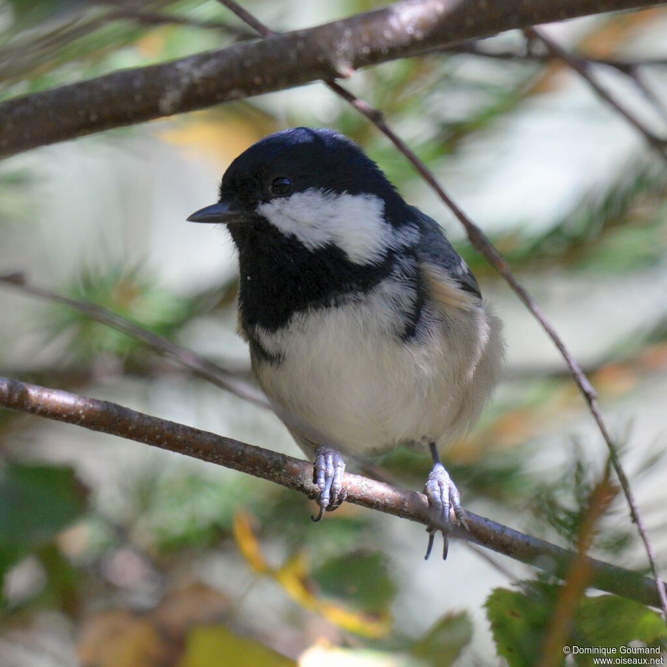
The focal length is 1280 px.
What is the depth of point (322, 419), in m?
0.264
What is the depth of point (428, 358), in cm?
25.1
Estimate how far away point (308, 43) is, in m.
0.181
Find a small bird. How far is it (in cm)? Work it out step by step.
Pixel: (354, 311)
Opposite edges: (271, 137), (464, 524)
Size in the image = √((464 - 271)² + (524 - 137)²) = 432 px
Actual size ≈ 8.5 cm
Depth = focal length · actual size / size in the image = 1280 · 8.5 / 432 = 25.2 cm
